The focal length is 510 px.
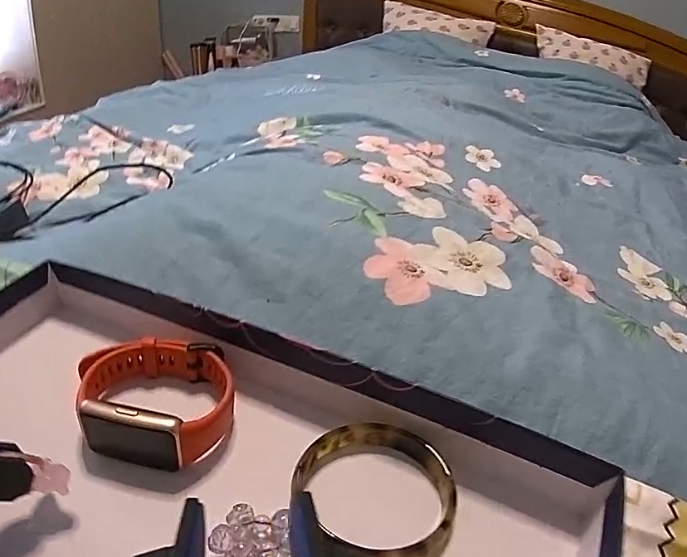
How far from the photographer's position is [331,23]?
6.875 ft

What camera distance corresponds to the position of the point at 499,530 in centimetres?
17.1

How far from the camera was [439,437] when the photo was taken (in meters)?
0.191

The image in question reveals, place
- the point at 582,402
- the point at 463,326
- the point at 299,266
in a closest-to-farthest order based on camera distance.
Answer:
the point at 582,402 < the point at 463,326 < the point at 299,266

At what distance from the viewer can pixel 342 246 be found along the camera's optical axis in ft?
1.468

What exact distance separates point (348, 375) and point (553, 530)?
0.106 m

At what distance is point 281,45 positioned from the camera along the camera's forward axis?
2.341 metres

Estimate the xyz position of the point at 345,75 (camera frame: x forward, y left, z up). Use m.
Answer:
(1.410, -0.027, 0.594)

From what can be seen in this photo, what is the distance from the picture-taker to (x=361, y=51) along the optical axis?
1658 mm

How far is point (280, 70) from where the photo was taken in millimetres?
1451

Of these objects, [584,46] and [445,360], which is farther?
[584,46]

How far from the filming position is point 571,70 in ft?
5.098

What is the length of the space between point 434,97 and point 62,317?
1.017 m

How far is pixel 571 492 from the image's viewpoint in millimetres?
173

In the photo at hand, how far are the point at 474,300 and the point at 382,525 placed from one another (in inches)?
11.25

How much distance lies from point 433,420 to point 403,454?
0.020 metres

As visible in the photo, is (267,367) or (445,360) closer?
(267,367)

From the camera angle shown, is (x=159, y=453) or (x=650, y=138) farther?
(x=650, y=138)

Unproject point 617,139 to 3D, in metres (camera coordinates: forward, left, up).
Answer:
(1.308, -0.809, 0.440)

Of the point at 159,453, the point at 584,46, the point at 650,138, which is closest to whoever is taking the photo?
the point at 159,453

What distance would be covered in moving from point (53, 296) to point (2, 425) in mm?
92

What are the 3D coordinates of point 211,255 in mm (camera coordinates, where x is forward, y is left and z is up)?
(440, 114, 22)

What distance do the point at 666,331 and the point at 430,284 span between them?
0.294 metres
